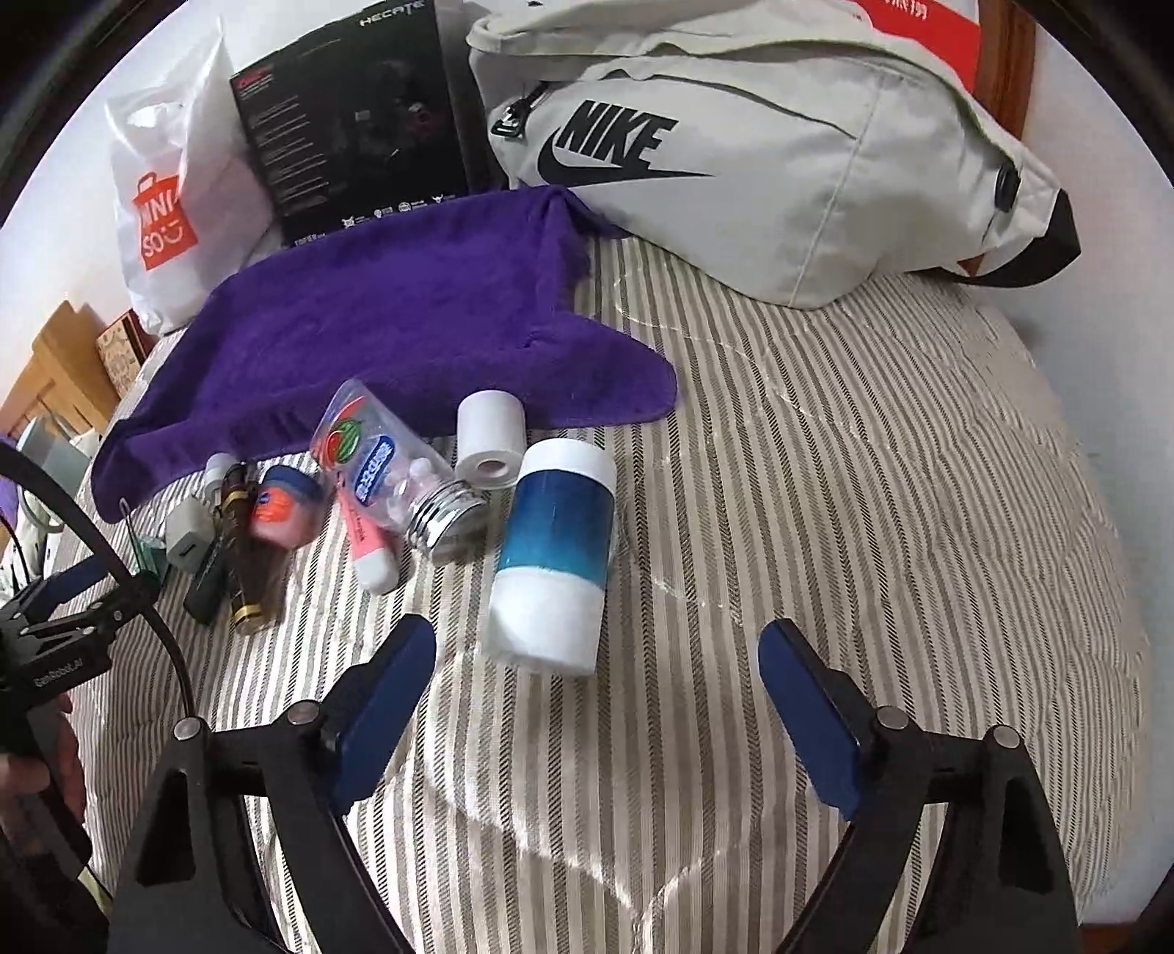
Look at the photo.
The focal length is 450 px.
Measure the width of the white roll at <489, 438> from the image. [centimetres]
I'd put it at 3 cm.
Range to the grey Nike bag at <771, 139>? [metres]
The grey Nike bag at <771, 139> sits about 0.16 m away.
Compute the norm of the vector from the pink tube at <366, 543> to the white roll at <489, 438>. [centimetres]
~7 cm
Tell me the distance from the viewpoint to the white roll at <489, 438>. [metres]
Somewhere near 0.17 m.
